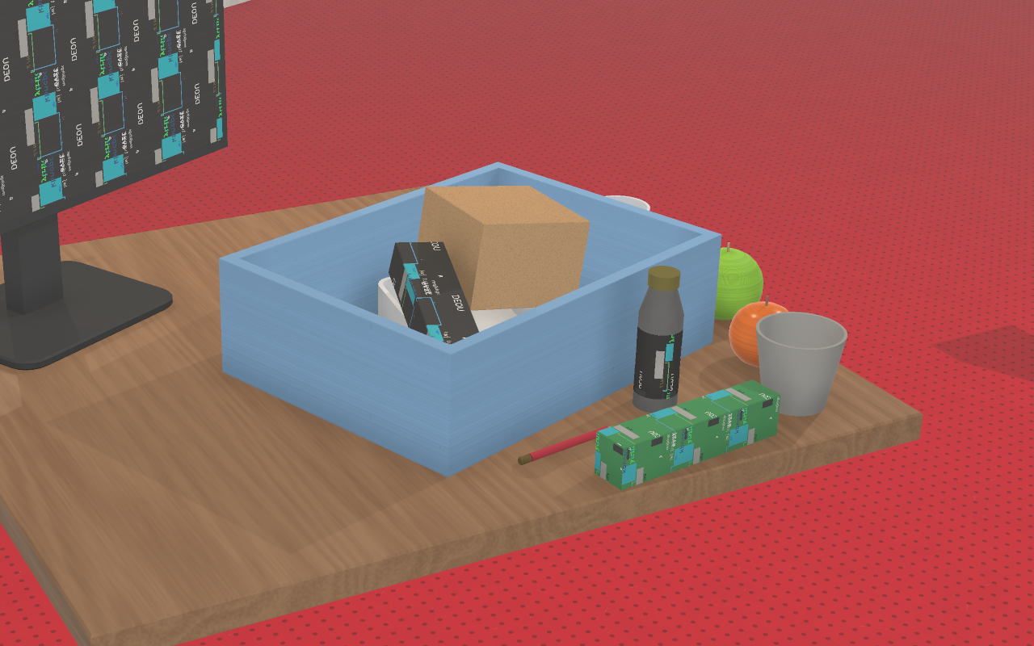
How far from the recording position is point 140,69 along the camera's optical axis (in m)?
1.921

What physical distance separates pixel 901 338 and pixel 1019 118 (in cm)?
150.3

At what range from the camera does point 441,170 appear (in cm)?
420.2

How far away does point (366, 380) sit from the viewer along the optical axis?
165.9cm

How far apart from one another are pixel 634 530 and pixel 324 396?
1149 millimetres

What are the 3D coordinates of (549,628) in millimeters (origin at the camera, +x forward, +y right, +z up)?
(2525, 45, -418)

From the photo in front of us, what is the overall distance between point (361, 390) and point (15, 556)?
3.828 feet

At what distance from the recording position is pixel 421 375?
160.7cm

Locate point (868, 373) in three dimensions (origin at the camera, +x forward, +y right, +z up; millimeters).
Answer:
(3303, 630, -90)

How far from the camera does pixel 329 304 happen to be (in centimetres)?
166.2

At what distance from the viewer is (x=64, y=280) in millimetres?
1964

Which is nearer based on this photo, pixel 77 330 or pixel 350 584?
pixel 350 584

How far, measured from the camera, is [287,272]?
180.7 cm

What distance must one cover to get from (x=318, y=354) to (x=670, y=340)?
32.6 cm

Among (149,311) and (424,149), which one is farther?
(424,149)

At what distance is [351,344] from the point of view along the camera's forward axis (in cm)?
165.7

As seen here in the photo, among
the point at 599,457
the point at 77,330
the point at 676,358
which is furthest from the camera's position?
the point at 77,330
